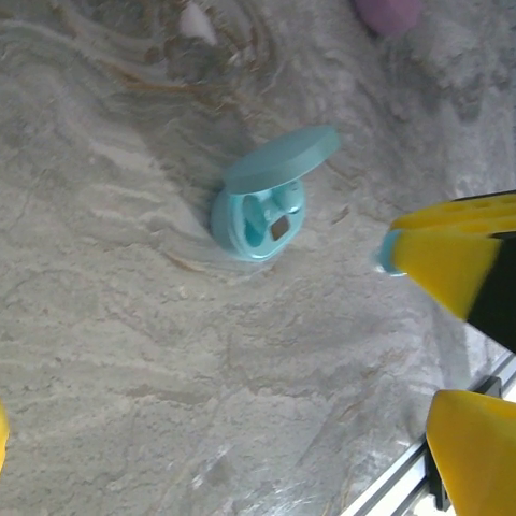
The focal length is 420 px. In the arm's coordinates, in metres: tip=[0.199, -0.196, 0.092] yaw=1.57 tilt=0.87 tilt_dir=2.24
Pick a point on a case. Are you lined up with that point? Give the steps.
Case: at (262, 210)
Where the gripper would land if lowered straight down: (63, 364)
Error right in the image ≈ 0.089 m
Error up in the image ≈ 0.063 m
Image right, in the arm's axes = (cos(yaw), sin(yaw)) = (cos(1.57), sin(1.57)) = (0.001, 1.000)
Image up, in the arm's axes = (-sin(yaw), cos(yaw)) = (-1.000, 0.001)
Move = error right · image right + error up · image up = 0.089 · (0.001, 1.000) + 0.063 · (-1.000, 0.001) = (-0.063, 0.089) m
Goal = tip + move = (0.199, -0.196) + (-0.063, 0.089) = (0.136, -0.107) m
Length of the move = √((-0.063)² + 0.089²) = 0.109 m
Lined up (within 0.02 m)? 0.109 ≥ 0.02, so no
